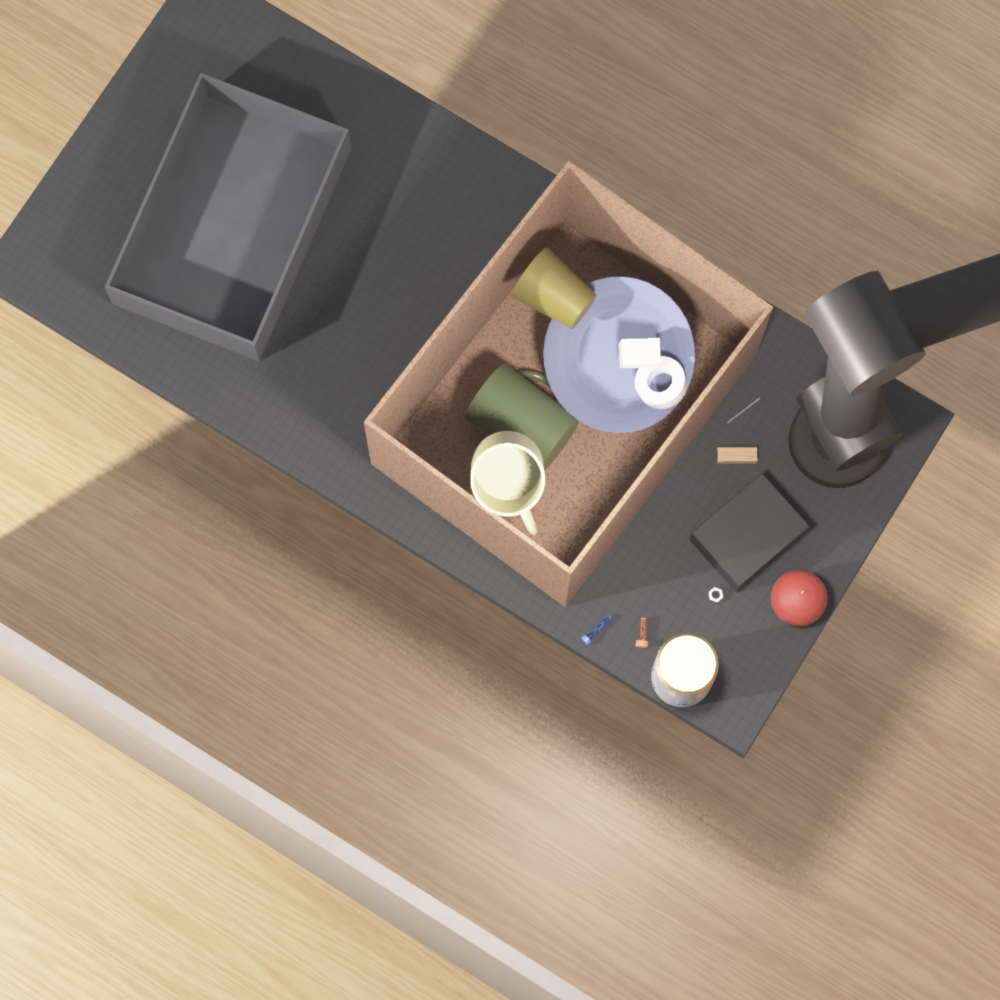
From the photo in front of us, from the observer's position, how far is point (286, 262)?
11.938 feet

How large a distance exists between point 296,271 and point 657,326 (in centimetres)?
46.8

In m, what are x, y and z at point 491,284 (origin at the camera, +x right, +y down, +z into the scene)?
(-0.010, -0.260, 3.486)

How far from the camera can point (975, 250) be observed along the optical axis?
4316 mm

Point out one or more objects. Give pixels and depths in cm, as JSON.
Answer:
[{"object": "plate", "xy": [596, 355], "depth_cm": 353.3}]

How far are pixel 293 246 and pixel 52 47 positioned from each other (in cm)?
92.0

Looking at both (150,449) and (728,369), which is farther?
(150,449)

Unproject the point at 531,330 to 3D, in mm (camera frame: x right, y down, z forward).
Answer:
(39, -212, 3621)

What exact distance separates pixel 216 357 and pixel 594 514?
0.512 metres

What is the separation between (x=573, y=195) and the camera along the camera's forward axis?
11.572 ft

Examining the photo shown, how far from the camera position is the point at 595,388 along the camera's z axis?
353.6cm

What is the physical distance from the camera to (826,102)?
436.4 centimetres

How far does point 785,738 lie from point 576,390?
84.7 centimetres

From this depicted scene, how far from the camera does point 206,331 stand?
356.9 cm

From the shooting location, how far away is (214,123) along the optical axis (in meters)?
3.677

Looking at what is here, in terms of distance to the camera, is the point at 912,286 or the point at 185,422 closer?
the point at 912,286

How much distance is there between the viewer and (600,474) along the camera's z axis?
3583 mm

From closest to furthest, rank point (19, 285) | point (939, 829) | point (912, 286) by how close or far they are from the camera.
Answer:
1. point (912, 286)
2. point (19, 285)
3. point (939, 829)
